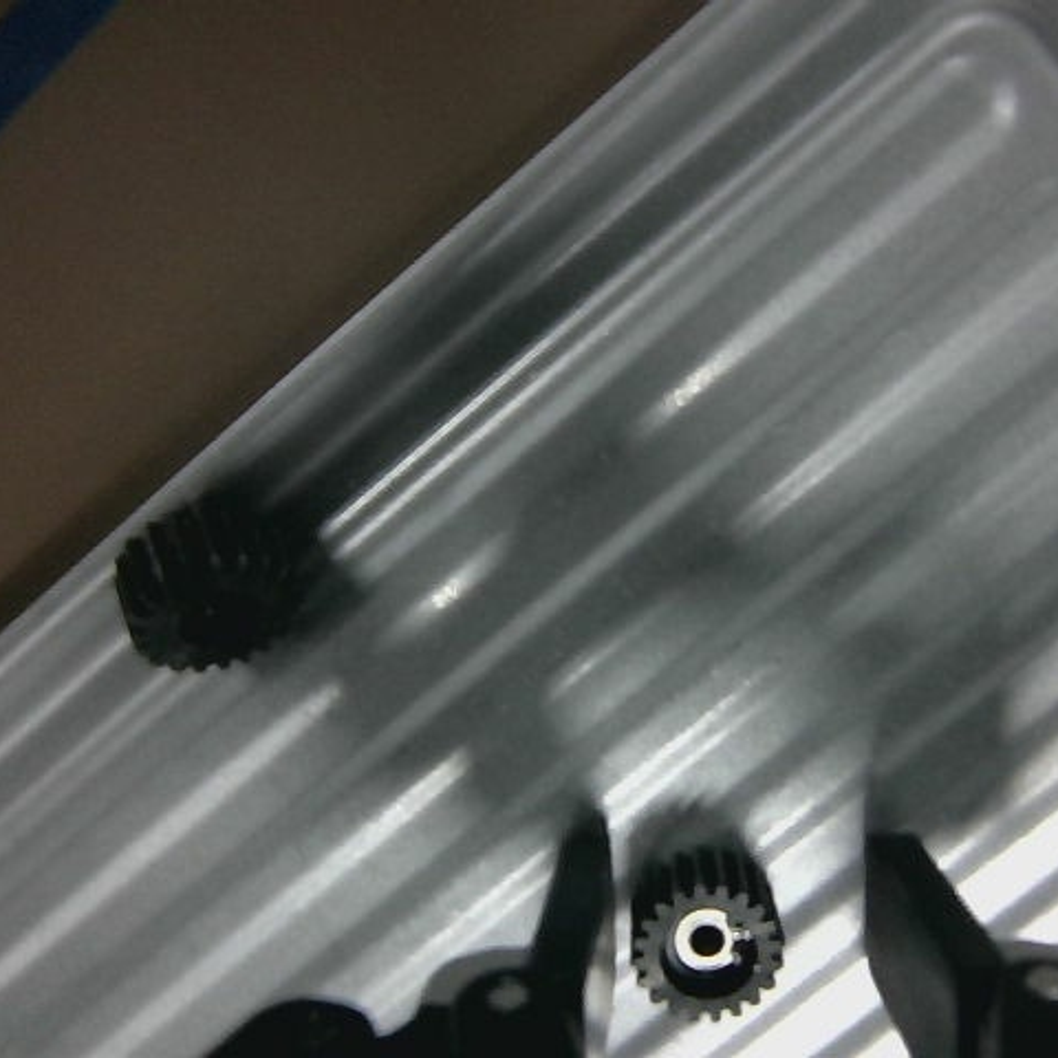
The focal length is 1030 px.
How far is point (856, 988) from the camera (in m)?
0.111
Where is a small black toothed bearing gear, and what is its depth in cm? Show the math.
Pixel: (212, 585)
Edge pixels: (125, 619), (305, 545)
Size in pixels = sqrt((305 - 125)**2 + (619 - 545)**2) = 195 px
Physical size ~ 2.6 cm
Distance from the camera = focal length * physical size / size in pixels = 1030 * 2.6 / 195 = 13.7 cm
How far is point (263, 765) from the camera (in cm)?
15.0
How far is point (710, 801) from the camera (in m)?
0.150
